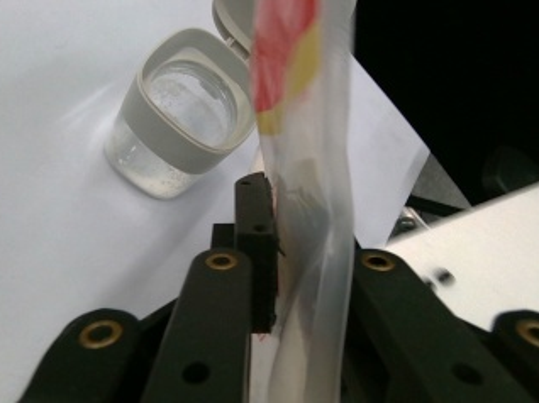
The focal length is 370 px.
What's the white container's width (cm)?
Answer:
6.7 centimetres
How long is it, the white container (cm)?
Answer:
12.6 centimetres
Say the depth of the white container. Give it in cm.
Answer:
20.8 centimetres
